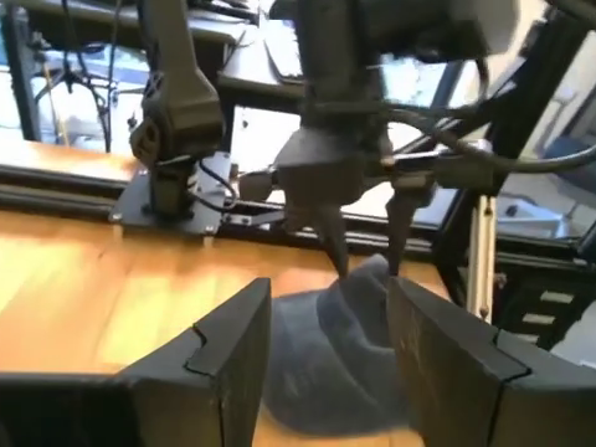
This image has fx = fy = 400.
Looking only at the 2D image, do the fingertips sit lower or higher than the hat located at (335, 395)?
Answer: Higher.
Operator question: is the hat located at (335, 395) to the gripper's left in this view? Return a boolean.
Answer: False
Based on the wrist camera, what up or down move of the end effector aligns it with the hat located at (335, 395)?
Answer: Down 184 mm.
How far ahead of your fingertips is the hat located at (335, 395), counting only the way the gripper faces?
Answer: 163 mm.
